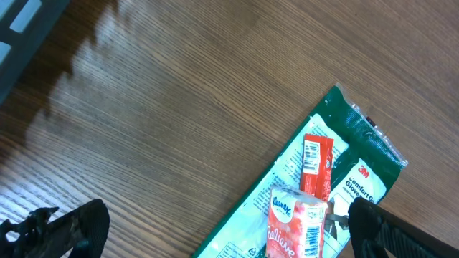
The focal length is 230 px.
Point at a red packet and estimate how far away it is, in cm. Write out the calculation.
Location: (318, 155)
Opposite edges: (302, 166), (331, 169)
Size in pixels = √((331 − 302)² + (169 − 166)²) = 29 px
True size ≈ 2.9 cm
Depth = focal length × true size / size in pixels = 230 × 2.9 / 29 = 23.0 cm
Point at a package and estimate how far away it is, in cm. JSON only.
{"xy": [297, 208], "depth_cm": 18.9}
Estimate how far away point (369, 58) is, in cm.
26.8
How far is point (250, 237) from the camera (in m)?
0.231
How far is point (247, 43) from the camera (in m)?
0.237
